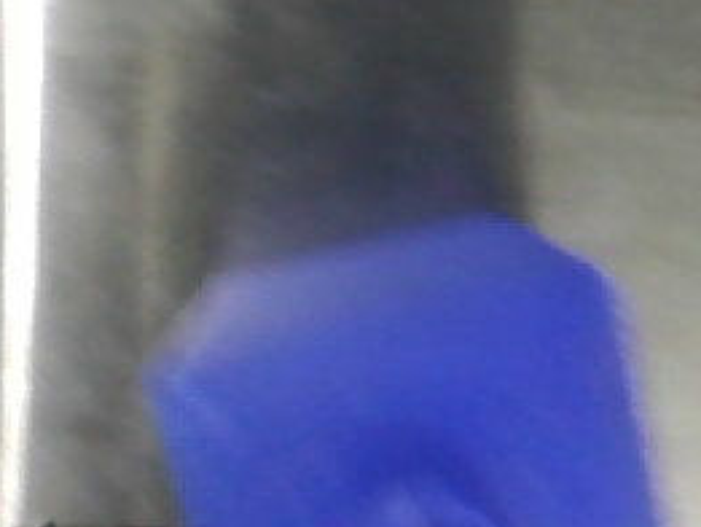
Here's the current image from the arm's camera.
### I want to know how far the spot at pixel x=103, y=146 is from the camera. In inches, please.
The spot at pixel x=103, y=146 sits about 7.0 inches away.

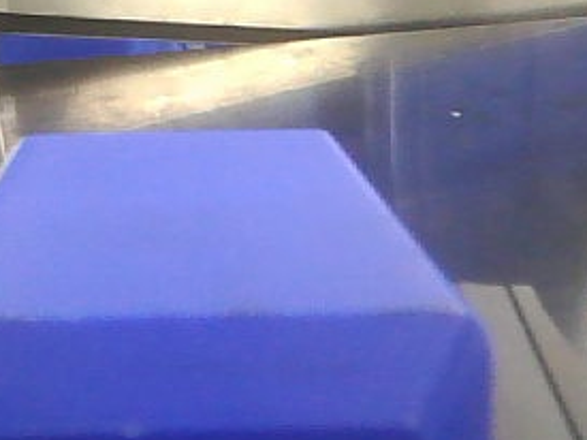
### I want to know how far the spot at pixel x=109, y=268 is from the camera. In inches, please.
The spot at pixel x=109, y=268 sits about 3.2 inches away.

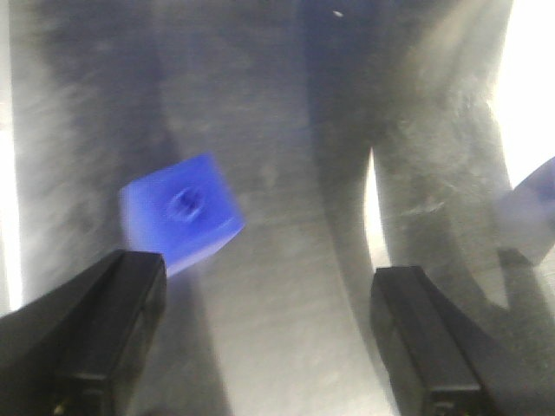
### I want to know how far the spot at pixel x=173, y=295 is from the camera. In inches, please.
The spot at pixel x=173, y=295 sits about 10.2 inches away.

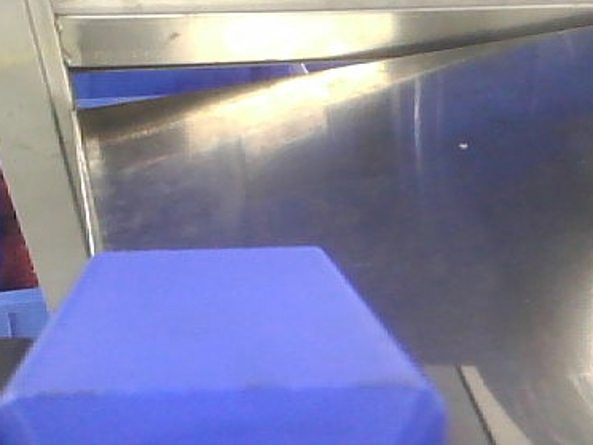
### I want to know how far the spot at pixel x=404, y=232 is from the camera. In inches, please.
The spot at pixel x=404, y=232 sits about 19.3 inches away.

